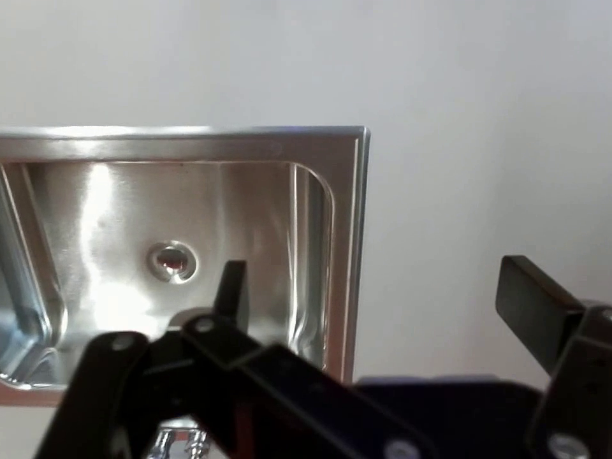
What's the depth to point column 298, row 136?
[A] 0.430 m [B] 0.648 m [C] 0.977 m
[A]
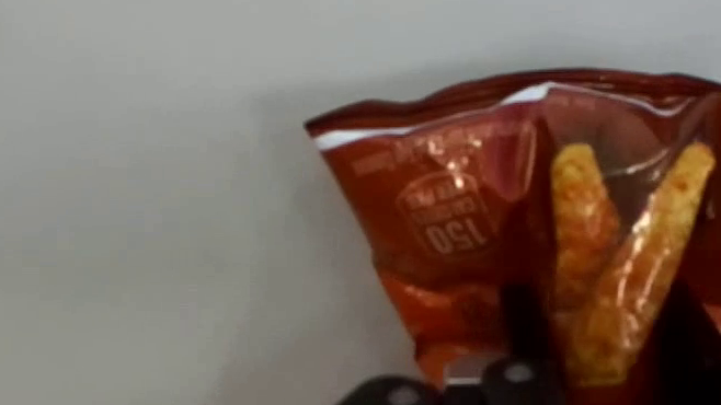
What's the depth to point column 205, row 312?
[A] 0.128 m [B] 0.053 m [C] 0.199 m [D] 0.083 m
[C]
